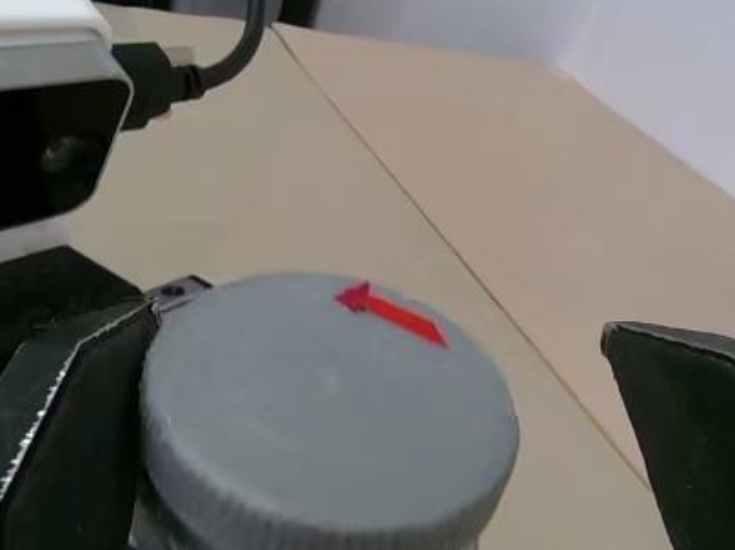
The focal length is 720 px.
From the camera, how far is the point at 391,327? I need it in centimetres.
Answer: 9.7 centimeters
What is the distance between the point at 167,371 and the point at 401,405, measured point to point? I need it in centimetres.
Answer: 2.7 centimeters
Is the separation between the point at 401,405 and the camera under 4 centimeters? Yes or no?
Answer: No
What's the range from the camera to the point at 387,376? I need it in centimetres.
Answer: 8.8 centimeters
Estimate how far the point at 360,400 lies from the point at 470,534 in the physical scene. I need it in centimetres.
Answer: 1.9 centimeters
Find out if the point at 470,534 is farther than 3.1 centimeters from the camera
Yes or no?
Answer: Yes
